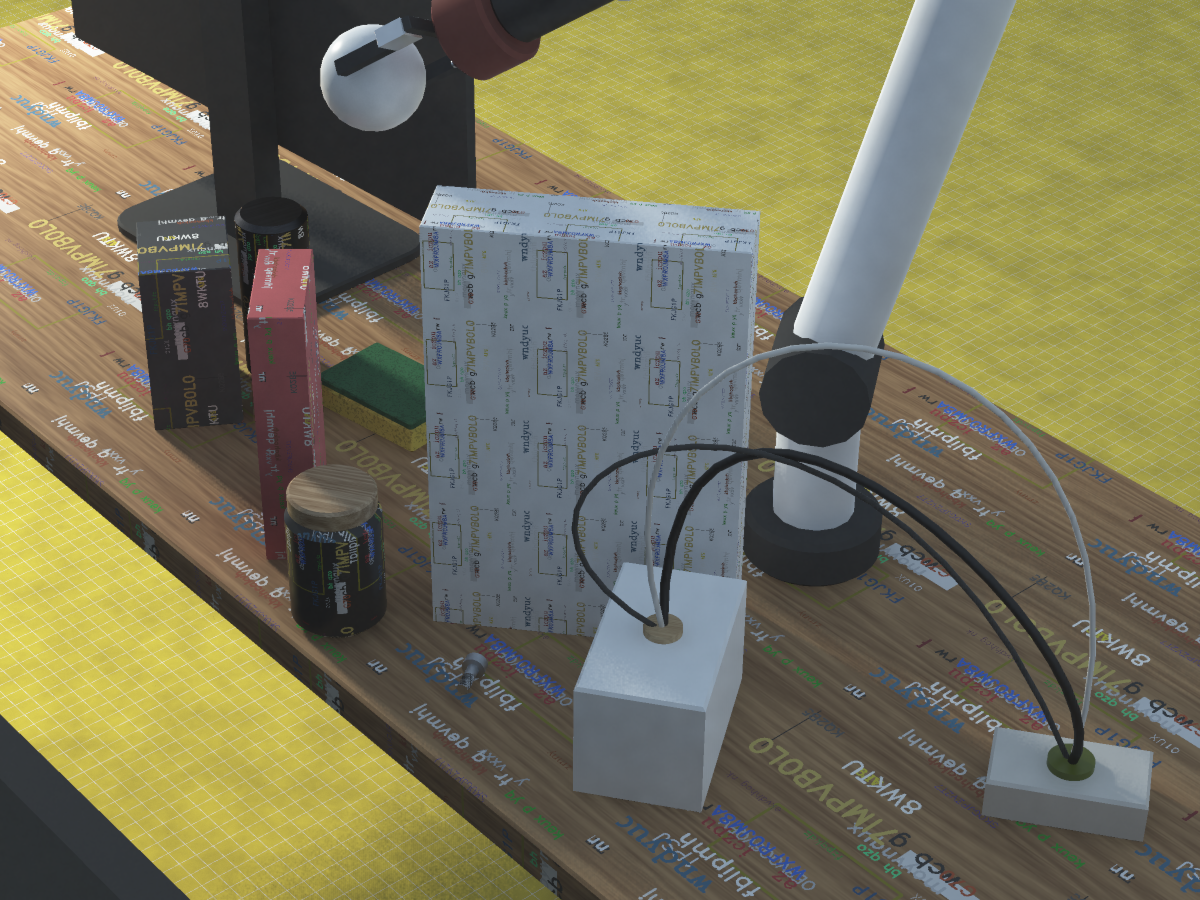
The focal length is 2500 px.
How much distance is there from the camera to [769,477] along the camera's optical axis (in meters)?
1.779

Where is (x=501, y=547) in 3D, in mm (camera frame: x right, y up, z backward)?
(-63, -62, -1596)

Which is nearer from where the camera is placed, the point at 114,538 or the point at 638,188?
the point at 114,538

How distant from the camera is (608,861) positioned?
57.22 inches

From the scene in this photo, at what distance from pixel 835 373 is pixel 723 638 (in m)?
0.197

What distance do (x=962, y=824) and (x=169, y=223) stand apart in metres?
0.729

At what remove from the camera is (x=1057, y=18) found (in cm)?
412.3

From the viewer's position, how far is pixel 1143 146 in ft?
12.289

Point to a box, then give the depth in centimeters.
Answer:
[189,322], 177.5 centimeters

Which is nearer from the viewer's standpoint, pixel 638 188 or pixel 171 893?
pixel 171 893

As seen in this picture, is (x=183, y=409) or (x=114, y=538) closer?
(x=183, y=409)

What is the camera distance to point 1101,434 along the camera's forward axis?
310.1 centimetres

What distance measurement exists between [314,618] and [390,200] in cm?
41.8

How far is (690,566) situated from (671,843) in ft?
0.641

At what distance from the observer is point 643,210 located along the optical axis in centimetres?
149.0

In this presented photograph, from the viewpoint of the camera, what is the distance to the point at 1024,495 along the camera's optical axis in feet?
5.785

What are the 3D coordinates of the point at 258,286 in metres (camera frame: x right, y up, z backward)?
(-0.221, 0.106, -1.617)

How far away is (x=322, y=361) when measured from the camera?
1.901m
